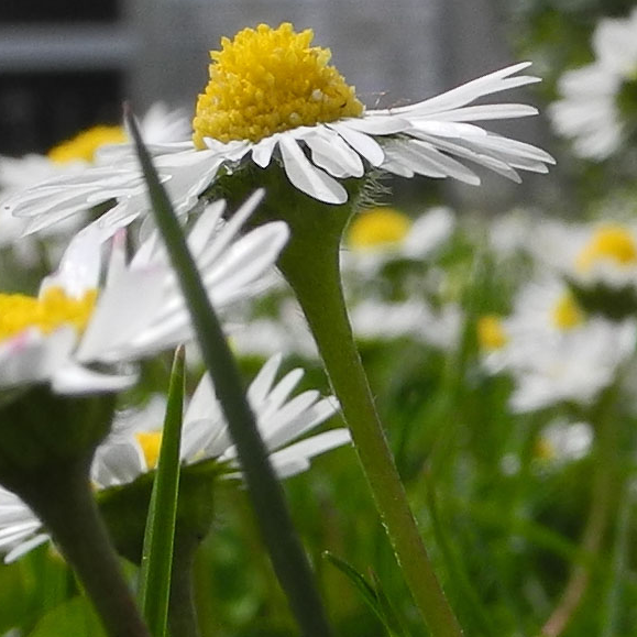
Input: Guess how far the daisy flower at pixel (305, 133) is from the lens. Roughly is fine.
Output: The distance between the lens and the daisy flower at pixel (305, 133) is 0.10 m.
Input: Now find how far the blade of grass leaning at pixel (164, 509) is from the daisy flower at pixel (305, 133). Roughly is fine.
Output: The distance of the daisy flower at pixel (305, 133) from the blade of grass leaning at pixel (164, 509) is about 0.02 m.
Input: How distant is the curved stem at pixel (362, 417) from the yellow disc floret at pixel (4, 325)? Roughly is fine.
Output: The distance from the yellow disc floret at pixel (4, 325) to the curved stem at pixel (362, 417) is 0.02 m.
